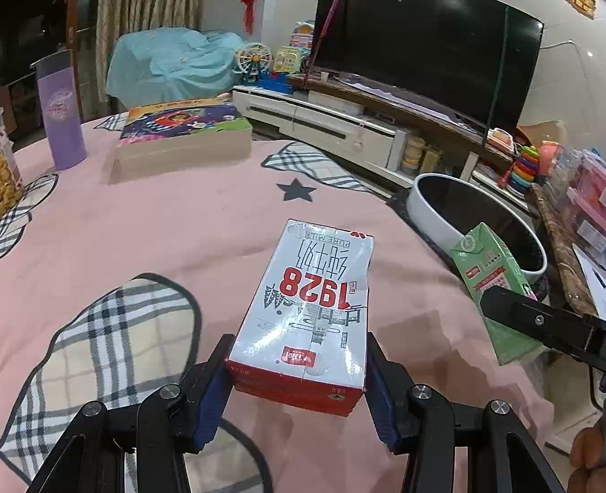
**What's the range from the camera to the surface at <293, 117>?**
approx. 149.6 cm

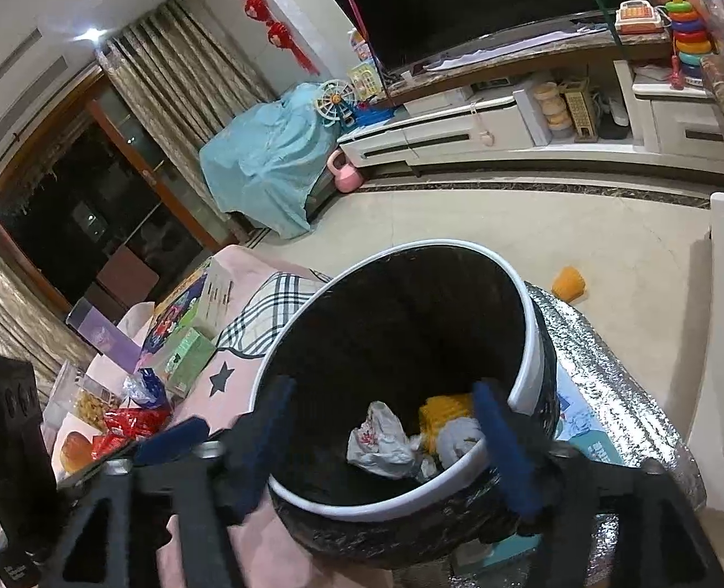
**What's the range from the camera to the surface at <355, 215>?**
approx. 171.9 cm

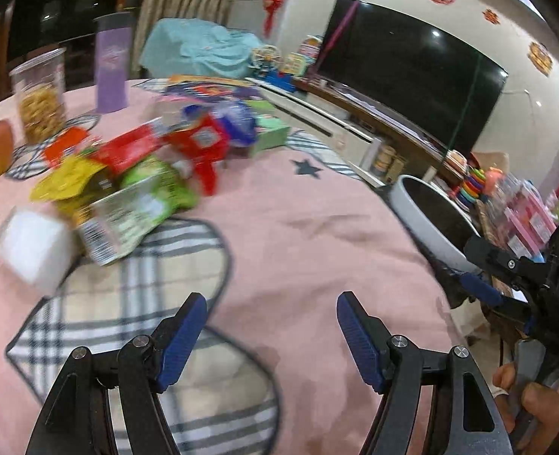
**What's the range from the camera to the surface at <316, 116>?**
approx. 136.6 cm

